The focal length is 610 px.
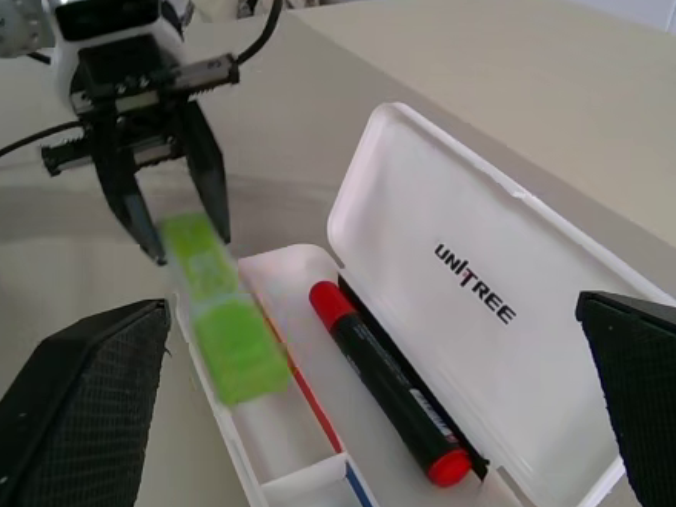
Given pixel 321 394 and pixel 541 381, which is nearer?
pixel 541 381

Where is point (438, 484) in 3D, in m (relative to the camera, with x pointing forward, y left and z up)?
(0.234, -0.039, -0.090)

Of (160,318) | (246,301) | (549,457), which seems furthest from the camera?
(246,301)

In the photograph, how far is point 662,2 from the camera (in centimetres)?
69.2

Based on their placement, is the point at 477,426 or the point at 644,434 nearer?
the point at 644,434

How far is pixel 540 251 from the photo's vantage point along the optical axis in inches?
8.88

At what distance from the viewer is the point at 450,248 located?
26.6cm

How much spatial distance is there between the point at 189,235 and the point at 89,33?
0.096 meters

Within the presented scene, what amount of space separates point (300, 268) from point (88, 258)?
0.127m

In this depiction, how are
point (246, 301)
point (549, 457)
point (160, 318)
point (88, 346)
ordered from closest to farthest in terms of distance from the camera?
point (88, 346)
point (160, 318)
point (549, 457)
point (246, 301)

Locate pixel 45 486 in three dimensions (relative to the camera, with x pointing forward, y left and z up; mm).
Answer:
(58, 29, -23)

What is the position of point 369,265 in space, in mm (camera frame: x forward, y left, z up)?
(313, -16, -6)

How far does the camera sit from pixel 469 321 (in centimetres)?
25.5

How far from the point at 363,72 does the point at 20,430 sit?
575 mm

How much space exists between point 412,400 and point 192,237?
0.125 meters

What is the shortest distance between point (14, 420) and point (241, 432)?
0.209 metres

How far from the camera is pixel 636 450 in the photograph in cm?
8.4

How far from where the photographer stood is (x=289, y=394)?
0.905 ft

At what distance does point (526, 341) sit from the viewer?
23.1 centimetres

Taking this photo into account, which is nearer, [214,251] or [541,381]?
[541,381]

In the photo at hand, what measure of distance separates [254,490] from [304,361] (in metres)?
0.078

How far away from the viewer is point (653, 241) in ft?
1.251

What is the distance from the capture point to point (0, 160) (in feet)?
1.465
